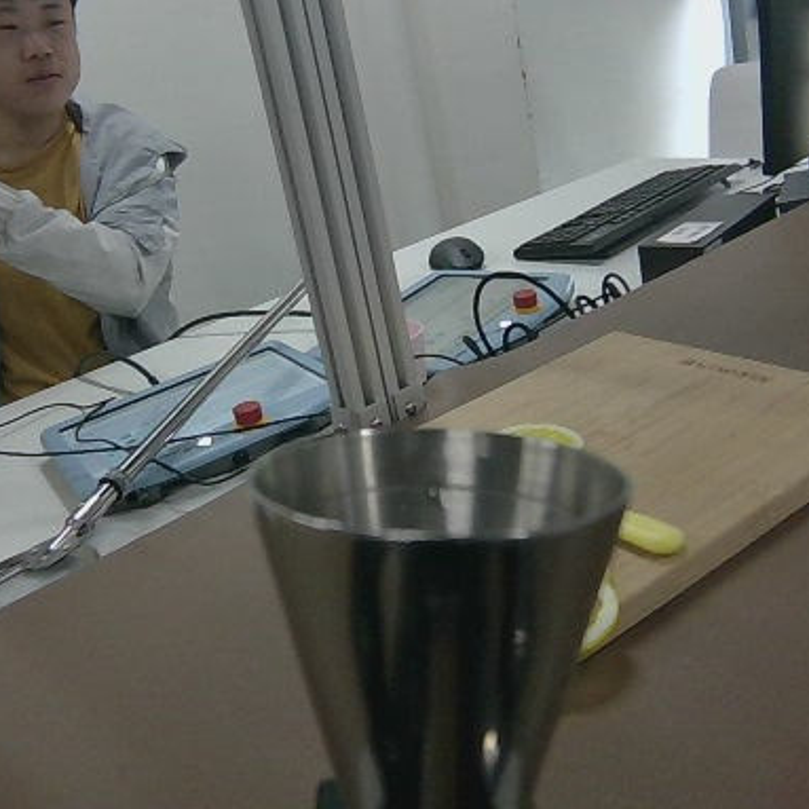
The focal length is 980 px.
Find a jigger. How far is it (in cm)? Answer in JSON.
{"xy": [438, 556], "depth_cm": 11.8}
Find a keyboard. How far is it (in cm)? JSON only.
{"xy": [600, 229], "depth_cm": 141.3}
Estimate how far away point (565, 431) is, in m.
0.61
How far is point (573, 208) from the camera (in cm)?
168.2
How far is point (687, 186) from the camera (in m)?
1.53
